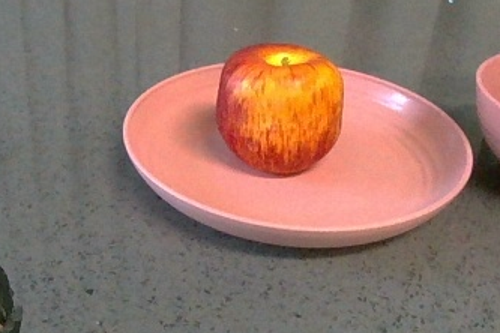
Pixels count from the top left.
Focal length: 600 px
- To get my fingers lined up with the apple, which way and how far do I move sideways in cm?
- Right: 3.3 centimeters
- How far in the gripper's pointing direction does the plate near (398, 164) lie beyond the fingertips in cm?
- Approximately 21.9 centimeters
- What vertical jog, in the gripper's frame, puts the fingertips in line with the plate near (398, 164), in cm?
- Down: 11.1 centimeters
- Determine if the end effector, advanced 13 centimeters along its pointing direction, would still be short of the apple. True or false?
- True
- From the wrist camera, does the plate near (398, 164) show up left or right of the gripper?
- Right
